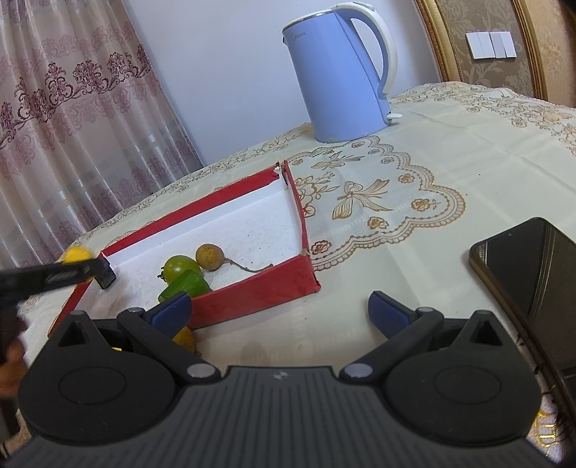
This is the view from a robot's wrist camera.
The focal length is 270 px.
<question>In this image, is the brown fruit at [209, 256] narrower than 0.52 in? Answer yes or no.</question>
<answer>No</answer>
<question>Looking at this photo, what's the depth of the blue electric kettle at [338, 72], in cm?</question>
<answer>About 36.9 cm</answer>
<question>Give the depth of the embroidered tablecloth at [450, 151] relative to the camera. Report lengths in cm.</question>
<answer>About 26.2 cm</answer>
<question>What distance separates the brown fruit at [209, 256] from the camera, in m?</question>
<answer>About 0.240 m</answer>
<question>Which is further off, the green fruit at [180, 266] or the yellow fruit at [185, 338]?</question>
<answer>The green fruit</answer>
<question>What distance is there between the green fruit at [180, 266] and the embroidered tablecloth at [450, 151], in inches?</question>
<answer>About 12.5 in</answer>
